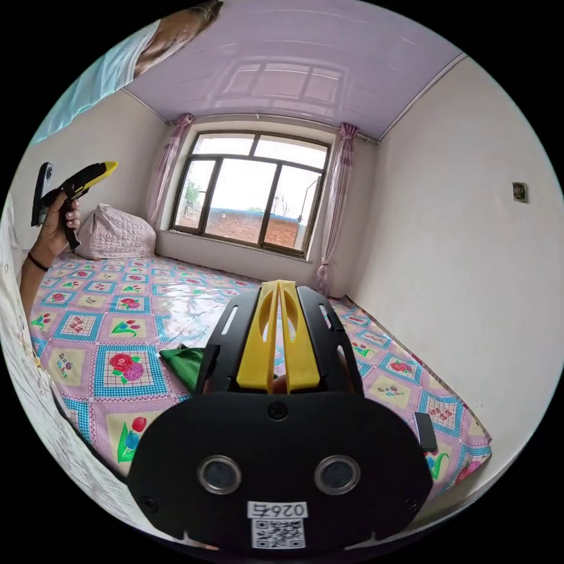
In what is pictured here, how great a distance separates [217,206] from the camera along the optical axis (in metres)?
2.469

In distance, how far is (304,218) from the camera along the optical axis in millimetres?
2467

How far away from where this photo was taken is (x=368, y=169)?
1.973 m

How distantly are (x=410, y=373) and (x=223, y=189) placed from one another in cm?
328.3

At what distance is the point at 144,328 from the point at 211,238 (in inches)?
83.19

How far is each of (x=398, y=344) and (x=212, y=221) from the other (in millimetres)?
3030

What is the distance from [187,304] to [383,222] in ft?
7.305

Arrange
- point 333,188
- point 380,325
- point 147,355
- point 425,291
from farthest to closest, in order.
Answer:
point 333,188 → point 380,325 → point 425,291 → point 147,355

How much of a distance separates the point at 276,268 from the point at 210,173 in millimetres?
2122

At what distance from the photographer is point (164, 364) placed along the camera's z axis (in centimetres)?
50.9

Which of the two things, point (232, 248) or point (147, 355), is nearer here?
point (147, 355)

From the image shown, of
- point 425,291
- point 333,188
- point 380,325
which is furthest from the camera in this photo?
point 333,188

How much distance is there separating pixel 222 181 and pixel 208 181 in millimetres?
283

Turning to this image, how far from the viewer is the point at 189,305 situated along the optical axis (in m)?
1.082

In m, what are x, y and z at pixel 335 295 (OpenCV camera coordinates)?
(0.779, 0.146, 2.465)

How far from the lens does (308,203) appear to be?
2410 mm

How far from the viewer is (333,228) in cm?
218.6

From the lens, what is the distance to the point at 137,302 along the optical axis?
85.9 centimetres

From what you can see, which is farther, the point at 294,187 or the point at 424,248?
the point at 294,187

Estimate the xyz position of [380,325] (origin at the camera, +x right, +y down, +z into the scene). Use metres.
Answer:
(0.964, 0.402, 1.465)

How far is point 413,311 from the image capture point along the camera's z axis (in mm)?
1064

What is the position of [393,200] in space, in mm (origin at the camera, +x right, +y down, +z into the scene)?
(1274, -1000, 1526)

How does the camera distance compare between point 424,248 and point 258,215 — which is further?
point 258,215
